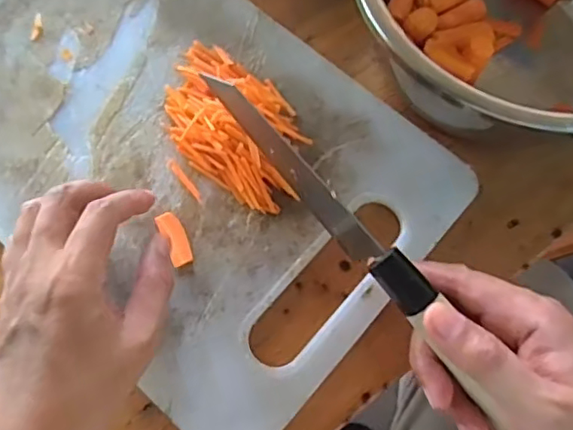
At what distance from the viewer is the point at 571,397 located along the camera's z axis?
26.6 centimetres

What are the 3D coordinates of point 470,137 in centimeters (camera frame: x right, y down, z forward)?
(12.8, -5.4, 40.5)

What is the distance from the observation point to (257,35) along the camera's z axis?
42.6 centimetres

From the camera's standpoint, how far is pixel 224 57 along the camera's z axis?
412 millimetres

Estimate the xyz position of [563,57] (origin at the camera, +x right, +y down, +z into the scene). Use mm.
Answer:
(215, -123, 452)

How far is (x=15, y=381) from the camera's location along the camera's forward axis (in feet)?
0.90

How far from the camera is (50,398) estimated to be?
26.9 centimetres

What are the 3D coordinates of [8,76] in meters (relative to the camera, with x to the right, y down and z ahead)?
(-0.203, -0.101, 0.404)

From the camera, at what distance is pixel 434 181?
39.4 centimetres

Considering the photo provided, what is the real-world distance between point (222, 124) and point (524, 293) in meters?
0.21

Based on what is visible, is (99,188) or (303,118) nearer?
(99,188)

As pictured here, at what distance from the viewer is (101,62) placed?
41.2 centimetres

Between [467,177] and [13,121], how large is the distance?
12.47 inches

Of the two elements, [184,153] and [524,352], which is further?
[184,153]

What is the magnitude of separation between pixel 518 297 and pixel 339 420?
0.13 metres

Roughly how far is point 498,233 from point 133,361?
25.1cm

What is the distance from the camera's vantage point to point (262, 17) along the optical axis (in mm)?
433

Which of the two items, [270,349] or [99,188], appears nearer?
[99,188]

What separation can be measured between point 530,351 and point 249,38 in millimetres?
283

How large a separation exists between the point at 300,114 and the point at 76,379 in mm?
229

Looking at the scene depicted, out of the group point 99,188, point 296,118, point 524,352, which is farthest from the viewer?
point 296,118

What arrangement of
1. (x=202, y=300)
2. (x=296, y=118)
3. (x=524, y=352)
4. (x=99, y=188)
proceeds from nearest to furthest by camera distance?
1. (x=524, y=352)
2. (x=99, y=188)
3. (x=202, y=300)
4. (x=296, y=118)

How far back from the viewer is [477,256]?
0.39 m
